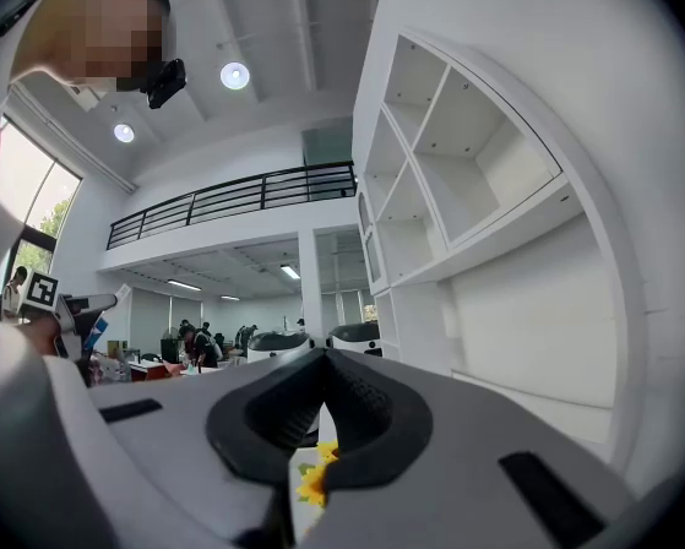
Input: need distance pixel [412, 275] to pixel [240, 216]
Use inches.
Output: Roughly 104 in in a straight line.
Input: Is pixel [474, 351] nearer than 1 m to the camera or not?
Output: yes
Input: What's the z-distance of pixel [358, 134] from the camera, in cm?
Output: Approximately 203 cm.
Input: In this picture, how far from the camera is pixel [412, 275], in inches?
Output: Somewhere near 23 in.
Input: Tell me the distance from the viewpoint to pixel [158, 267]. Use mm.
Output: Close to 3204 mm.
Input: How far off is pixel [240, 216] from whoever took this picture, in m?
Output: 2.40 m, roughly.
